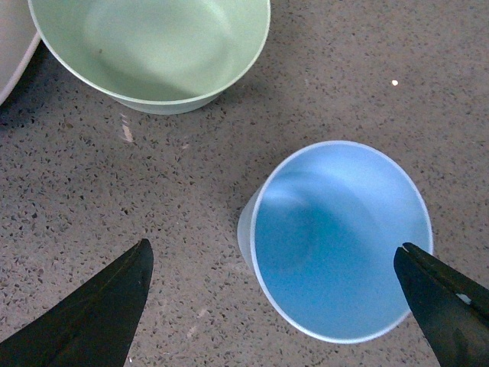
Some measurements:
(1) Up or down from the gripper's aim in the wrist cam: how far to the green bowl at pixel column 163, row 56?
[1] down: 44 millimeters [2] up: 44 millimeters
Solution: 2
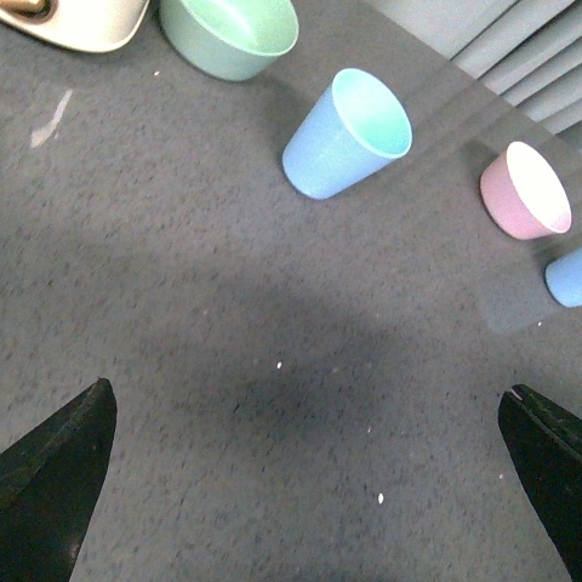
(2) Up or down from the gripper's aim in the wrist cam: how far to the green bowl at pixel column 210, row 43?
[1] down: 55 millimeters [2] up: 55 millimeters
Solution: 2
